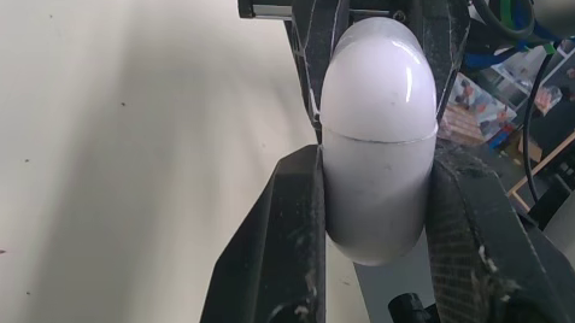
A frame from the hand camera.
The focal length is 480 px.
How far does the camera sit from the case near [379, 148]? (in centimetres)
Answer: 8.1 centimetres
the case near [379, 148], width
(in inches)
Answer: 0.8 inches
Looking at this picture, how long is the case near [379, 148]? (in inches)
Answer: 1.8 inches
